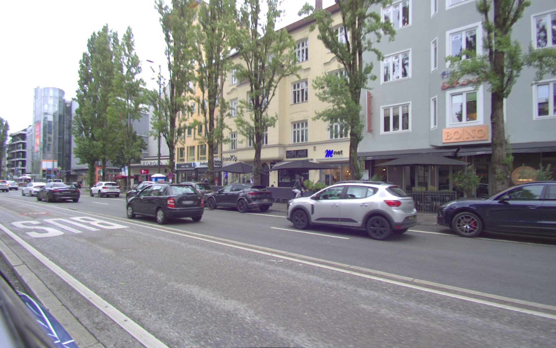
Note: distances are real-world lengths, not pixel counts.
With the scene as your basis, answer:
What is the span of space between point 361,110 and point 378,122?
8270 mm

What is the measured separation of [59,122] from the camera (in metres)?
69.8

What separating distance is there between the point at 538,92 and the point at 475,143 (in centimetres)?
397

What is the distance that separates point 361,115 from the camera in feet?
54.9

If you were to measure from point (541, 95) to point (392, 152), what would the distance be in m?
8.43

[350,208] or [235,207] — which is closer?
[350,208]

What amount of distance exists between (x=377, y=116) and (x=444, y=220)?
1468 cm

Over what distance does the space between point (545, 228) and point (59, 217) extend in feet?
51.7

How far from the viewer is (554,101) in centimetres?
1915

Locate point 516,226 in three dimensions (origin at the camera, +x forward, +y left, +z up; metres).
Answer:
(7.77, -6.52, -1.38)

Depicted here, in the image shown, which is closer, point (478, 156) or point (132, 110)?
point (478, 156)

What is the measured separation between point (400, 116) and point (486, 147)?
8.98m

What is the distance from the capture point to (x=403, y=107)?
21.0 metres

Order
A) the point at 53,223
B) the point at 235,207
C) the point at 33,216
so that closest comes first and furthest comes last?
the point at 53,223, the point at 33,216, the point at 235,207

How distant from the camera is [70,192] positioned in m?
20.1

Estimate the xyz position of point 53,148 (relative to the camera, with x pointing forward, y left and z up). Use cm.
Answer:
(5682, 4330, 470)

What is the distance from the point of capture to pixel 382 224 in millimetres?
7714

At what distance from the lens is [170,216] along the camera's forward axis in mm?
9512

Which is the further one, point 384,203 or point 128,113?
point 128,113

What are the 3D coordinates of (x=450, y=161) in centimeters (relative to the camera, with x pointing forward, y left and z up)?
(1305, -799, 48)

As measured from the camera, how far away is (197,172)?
38.1m

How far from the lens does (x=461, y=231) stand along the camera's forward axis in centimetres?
849

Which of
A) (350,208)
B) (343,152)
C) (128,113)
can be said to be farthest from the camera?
(128,113)
